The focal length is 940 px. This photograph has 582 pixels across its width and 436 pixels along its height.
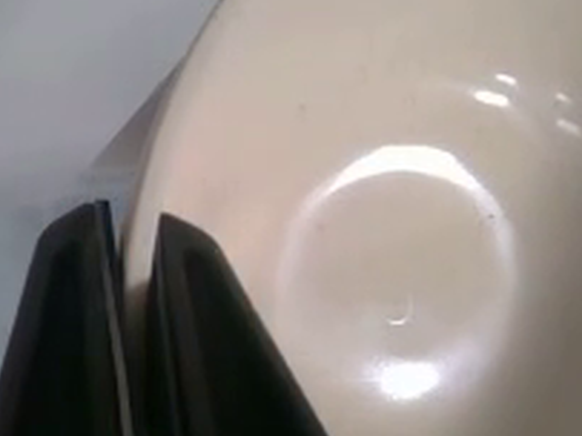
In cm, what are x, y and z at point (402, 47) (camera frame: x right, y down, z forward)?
(1.7, -2.8, 16.7)

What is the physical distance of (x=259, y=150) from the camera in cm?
15.7

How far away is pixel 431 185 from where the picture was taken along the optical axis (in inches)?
7.29

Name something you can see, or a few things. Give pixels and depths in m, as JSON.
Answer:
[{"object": "bowl", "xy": [580, 276], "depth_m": 0.194}]

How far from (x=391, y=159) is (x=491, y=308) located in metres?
0.036

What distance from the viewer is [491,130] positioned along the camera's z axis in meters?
0.186

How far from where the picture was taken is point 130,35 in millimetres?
421

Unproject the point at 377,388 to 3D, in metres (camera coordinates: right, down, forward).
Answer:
(0.015, 0.032, 0.181)

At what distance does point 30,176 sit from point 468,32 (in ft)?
1.544

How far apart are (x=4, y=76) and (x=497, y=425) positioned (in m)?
0.310

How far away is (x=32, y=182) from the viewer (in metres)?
0.616

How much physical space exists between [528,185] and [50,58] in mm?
285

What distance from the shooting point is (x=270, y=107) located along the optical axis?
15.4 cm

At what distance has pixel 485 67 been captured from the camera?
0.586ft

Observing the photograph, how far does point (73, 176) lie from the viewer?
624mm
